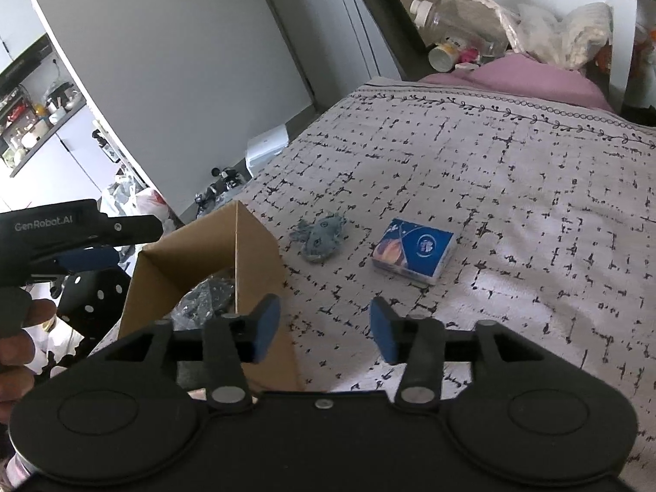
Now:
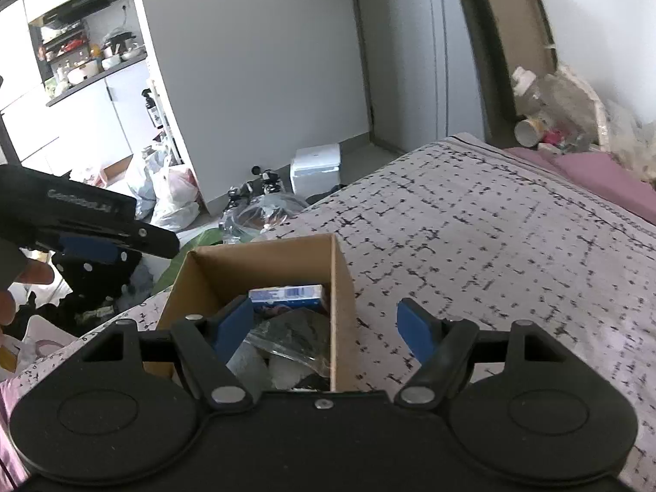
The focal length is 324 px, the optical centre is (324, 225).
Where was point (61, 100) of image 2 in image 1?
[23, 167]
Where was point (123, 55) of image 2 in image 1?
[66, 106]
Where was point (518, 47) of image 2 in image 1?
out of view
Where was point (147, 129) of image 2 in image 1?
[107, 166]
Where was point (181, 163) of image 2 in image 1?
[146, 187]
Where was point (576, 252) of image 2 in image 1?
[493, 153]
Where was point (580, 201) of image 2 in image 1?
[492, 105]
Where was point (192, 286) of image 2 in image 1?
[149, 279]
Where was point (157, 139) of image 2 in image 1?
[120, 172]
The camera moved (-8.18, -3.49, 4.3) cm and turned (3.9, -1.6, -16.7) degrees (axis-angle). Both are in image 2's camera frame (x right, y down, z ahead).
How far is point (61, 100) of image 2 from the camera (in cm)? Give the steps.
In image 1: (23, 167)
Lens distortion: too large to triangulate
Depth by eye: about 160.2 cm
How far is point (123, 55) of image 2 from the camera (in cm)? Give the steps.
In image 1: (66, 106)
Lens distortion: too large to triangulate
Depth by eye: about 175.1 cm
